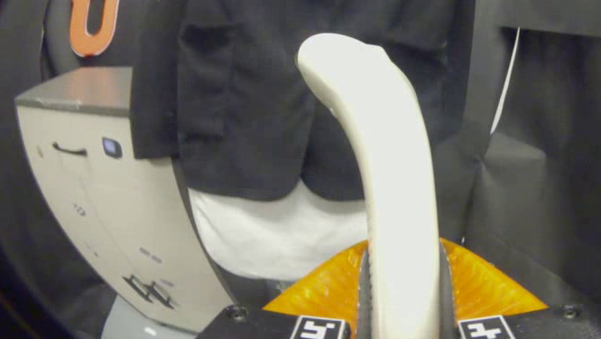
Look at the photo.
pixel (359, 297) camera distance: 9.4 centimeters
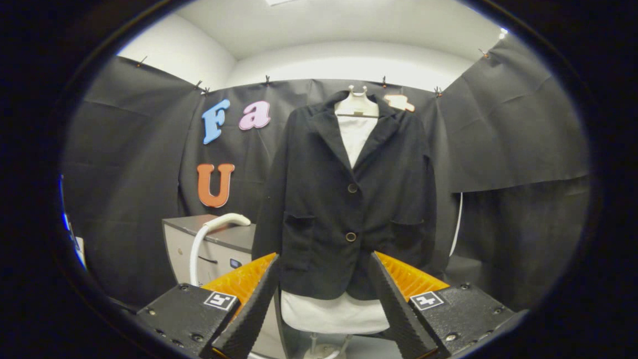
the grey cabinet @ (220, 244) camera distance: 41.0 centimeters
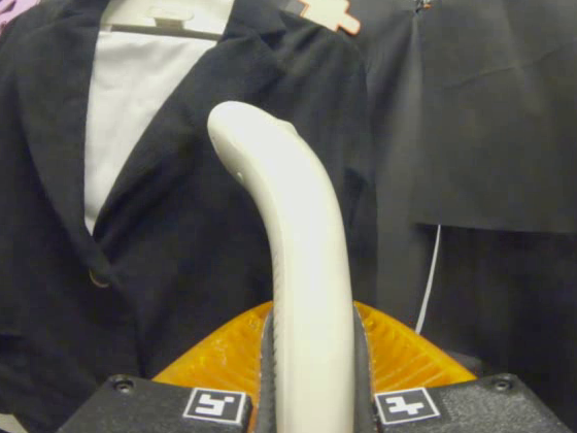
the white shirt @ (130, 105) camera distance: 23.3 centimeters
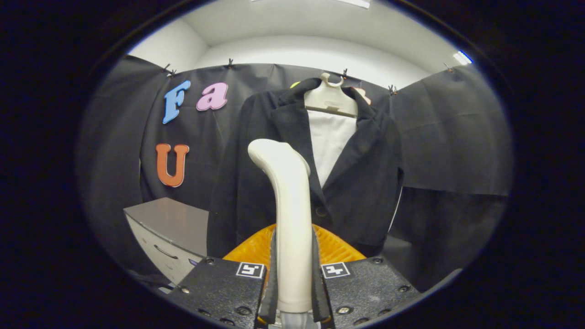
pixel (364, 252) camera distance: 24.8 centimeters
